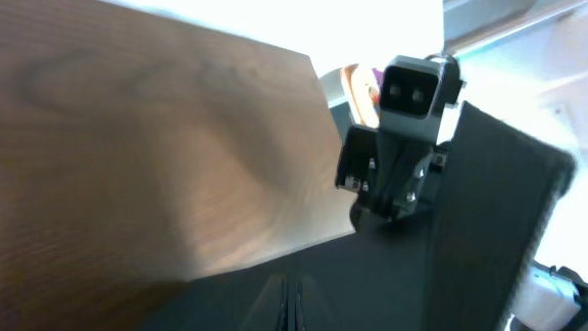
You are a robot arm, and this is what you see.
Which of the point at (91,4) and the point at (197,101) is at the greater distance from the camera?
The point at (197,101).

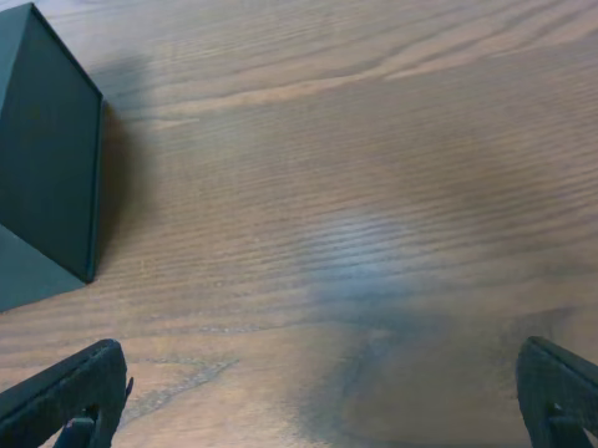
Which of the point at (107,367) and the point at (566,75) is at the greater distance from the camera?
The point at (566,75).

